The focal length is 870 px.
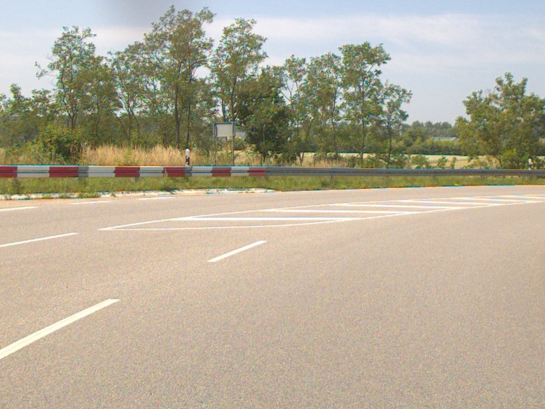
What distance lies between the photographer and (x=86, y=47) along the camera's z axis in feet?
127

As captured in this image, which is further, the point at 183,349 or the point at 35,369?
the point at 183,349

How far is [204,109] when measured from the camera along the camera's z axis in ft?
146

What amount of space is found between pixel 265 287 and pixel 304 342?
3049mm

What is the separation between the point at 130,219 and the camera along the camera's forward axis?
18.3 meters

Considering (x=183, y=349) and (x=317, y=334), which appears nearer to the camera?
(x=183, y=349)

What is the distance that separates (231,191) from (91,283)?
1894 centimetres

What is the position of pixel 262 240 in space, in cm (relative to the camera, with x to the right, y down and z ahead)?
(-19, 61, 1575)

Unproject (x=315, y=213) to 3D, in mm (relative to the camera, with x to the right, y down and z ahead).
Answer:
(1109, 214, 22601)

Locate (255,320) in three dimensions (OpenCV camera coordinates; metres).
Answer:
(-0.16, 1.03, 8.24)

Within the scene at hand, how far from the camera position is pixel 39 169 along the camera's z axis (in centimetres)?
2478

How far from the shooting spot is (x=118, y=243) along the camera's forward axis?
569 inches

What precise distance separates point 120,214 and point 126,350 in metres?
13.1

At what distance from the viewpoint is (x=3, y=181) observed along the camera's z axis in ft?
86.2

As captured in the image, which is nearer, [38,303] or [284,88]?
[38,303]

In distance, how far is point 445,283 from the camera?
1105 cm

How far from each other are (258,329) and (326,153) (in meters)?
36.4

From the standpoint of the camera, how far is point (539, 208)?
29.3 meters

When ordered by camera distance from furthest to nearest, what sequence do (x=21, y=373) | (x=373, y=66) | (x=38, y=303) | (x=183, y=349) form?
(x=373, y=66), (x=38, y=303), (x=183, y=349), (x=21, y=373)

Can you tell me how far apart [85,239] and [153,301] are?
236 inches

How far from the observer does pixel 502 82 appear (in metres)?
59.5

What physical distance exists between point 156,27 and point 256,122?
20.6 ft

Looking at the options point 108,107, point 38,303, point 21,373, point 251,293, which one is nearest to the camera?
point 21,373
